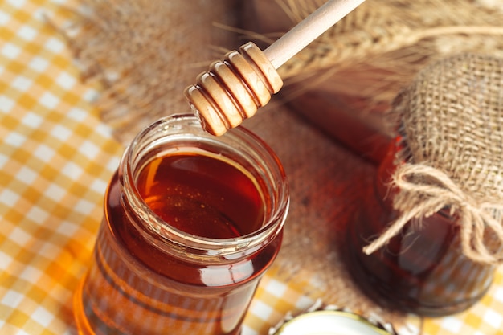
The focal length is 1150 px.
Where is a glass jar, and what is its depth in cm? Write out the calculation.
Pixel: (413, 255)
Edges: (363, 207), (468, 307)
Size in pixels = sqrt((468 - 363)^2 + (307 - 207)^2) = 145 px
Real size ≈ 6.4 cm
Depth = focal length * real size / size in pixels = 1150 * 6.4 / 145 = 50.8 cm
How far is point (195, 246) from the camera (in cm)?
40.7
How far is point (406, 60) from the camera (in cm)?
57.0
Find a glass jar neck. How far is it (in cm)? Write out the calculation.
Pixel: (214, 147)
Edges: (120, 165), (288, 206)
Size in pixels = sqrt((288 - 120)^2 + (206 - 165)^2) = 173 px
Real size ≈ 6.6 cm
Depth = focal length * real size / size in pixels = 1150 * 6.6 / 173 = 43.9 cm
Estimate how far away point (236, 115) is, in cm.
38.2
